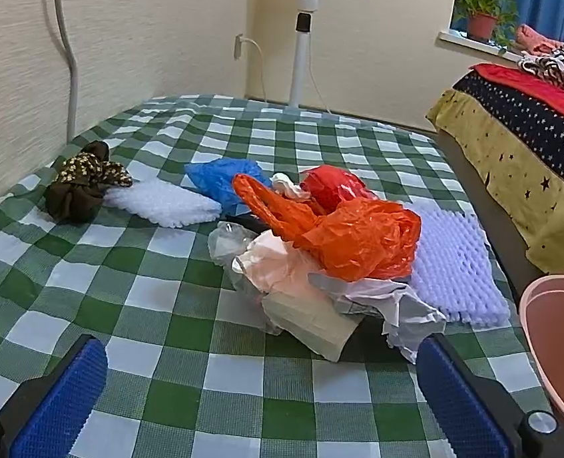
farther object (the point at <523, 194> | the point at <179, 184>) - the point at <523, 194>
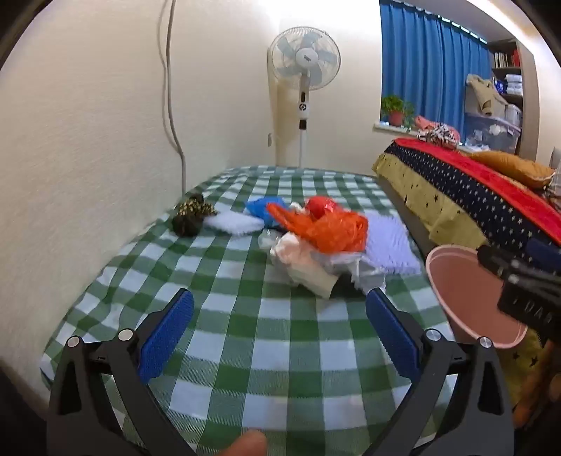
farther object (the point at <211, 307> | the point at <396, 133>) - the point at <396, 133>
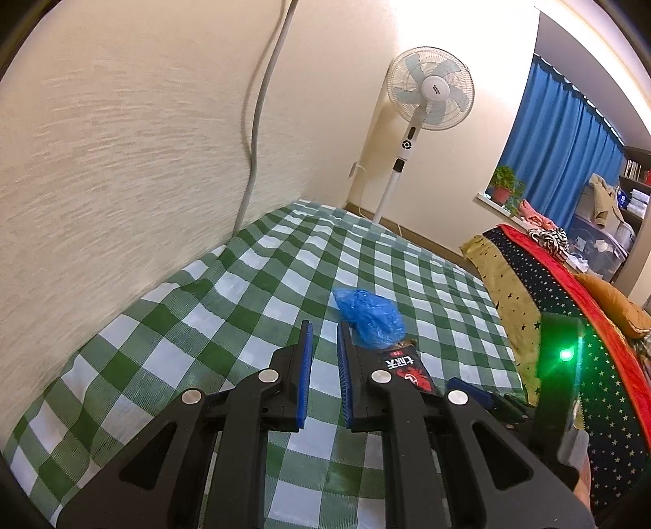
farther object (the point at <448, 428> | the point at <463, 373>) - the point at <463, 373>
